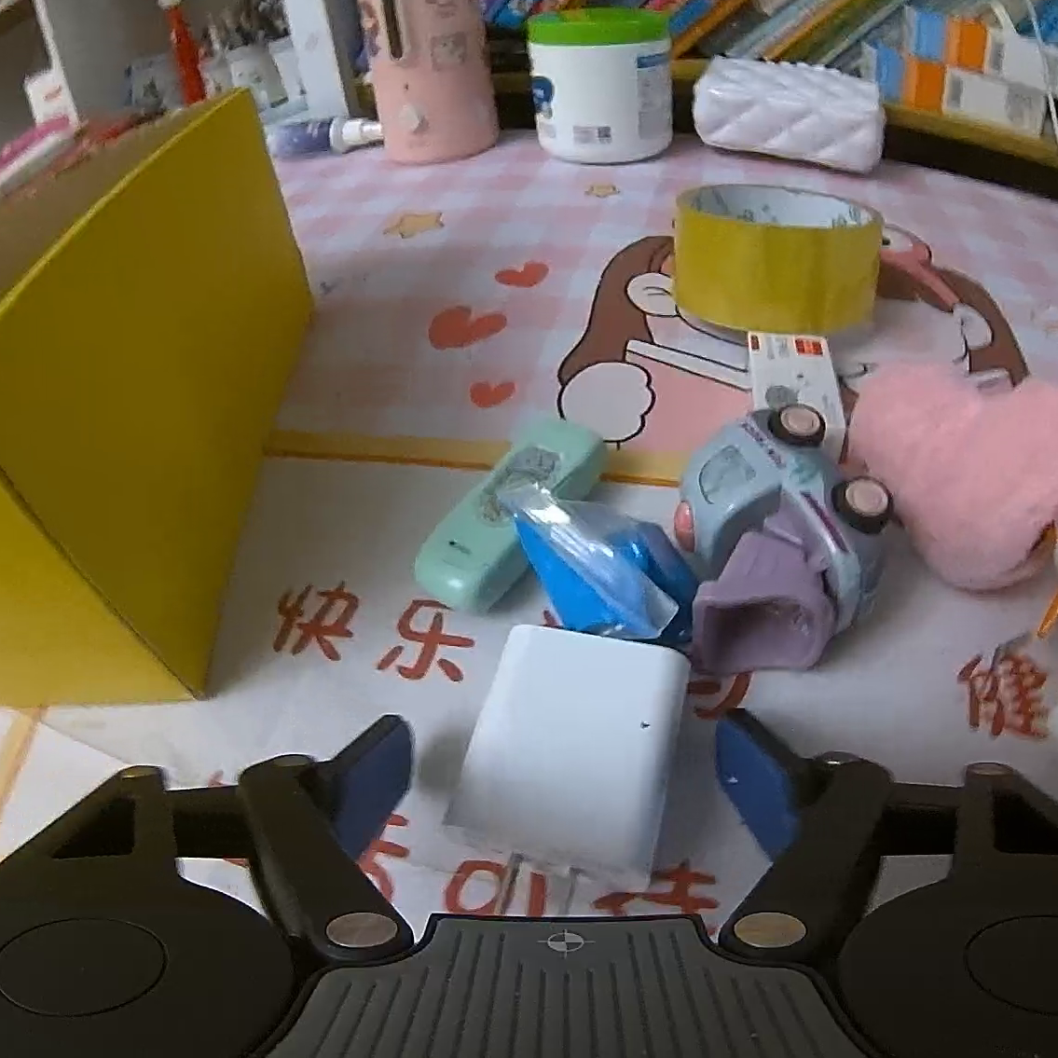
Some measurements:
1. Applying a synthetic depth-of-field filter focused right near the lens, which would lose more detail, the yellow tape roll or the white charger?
the yellow tape roll
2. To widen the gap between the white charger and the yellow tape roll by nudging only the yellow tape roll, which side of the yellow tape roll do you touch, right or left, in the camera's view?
left
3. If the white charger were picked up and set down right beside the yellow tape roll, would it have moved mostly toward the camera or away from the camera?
away from the camera
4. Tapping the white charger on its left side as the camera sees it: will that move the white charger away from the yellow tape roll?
no
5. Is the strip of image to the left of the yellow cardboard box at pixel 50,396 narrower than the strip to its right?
yes
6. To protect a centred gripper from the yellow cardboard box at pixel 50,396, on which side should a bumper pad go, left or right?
left
